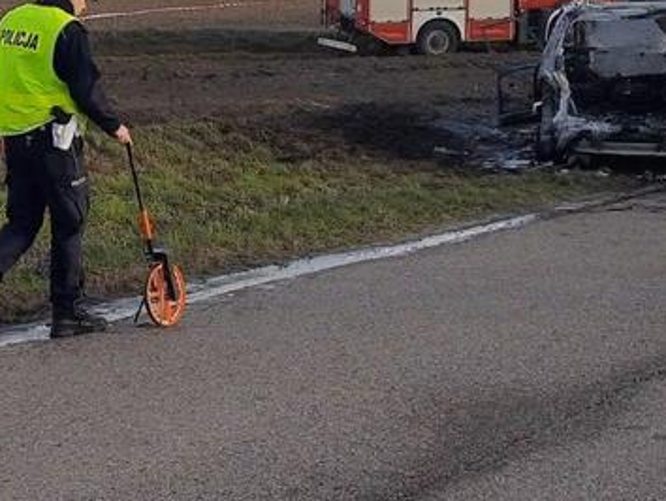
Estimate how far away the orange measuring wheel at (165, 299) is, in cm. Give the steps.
Opposite edges: (161, 263), (161, 327)
Real span ≈ 32.6 cm
Span in pixels = 327 − 263 = 64 px
Focal length ≈ 1300 px
Depth = focal length × real span / span in pixels = 1300 × 32.6 / 64 = 662.2 cm
